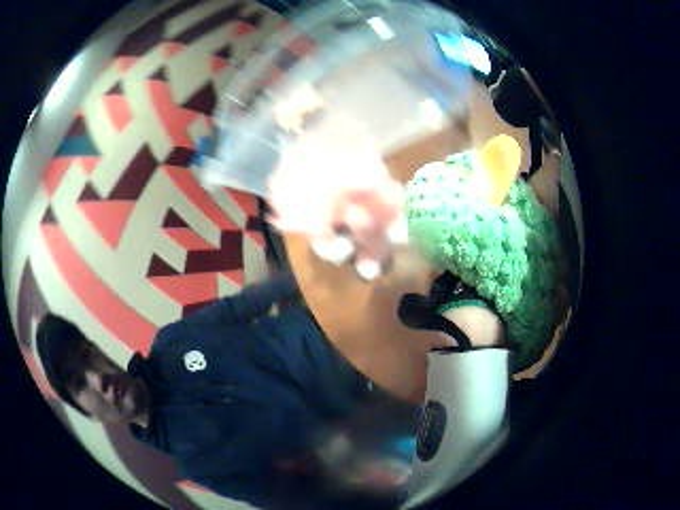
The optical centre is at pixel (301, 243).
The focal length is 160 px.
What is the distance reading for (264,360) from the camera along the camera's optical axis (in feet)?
1.16

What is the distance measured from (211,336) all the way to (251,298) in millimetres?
164

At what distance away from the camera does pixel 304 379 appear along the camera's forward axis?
13.48 inches

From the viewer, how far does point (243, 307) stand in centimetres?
46.4

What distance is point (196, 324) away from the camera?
38.0 centimetres

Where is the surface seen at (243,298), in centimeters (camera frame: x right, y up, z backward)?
(-18.1, -16.9, -47.9)

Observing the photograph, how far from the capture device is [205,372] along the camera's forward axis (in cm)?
27.1

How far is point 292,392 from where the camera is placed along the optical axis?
291 millimetres

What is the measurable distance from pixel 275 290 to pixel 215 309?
192 mm

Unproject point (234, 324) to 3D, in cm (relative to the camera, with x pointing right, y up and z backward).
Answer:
(-19.5, -23.4, -42.9)

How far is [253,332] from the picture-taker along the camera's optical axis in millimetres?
420

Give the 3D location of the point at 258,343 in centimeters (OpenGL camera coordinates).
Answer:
(-11.7, -26.7, -39.2)

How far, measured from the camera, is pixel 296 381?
13.16 inches

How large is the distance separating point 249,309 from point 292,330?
0.14 metres

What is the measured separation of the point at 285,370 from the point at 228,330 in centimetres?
18.6

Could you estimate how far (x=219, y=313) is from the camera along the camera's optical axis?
431mm
